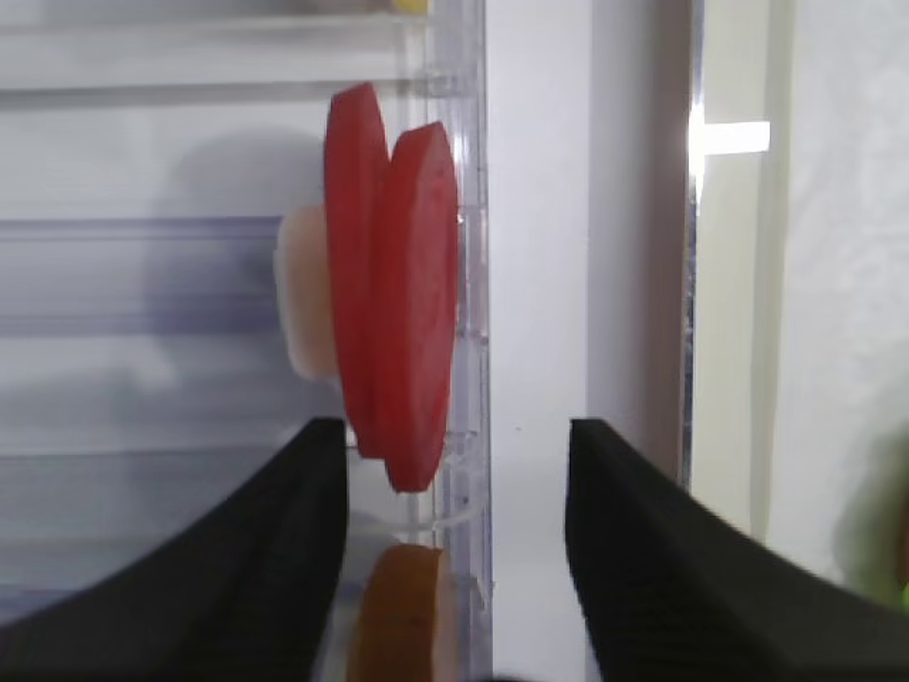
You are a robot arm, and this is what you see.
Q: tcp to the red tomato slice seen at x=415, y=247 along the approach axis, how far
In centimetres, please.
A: The red tomato slice seen at x=415, y=247: 2.4 cm.
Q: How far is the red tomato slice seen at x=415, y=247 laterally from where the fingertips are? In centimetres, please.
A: From here, 0.8 cm left.
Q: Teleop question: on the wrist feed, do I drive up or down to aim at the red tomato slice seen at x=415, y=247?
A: Go up.
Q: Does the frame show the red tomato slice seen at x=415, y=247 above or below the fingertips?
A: In the frame, the red tomato slice seen at x=415, y=247 is above the fingertips.
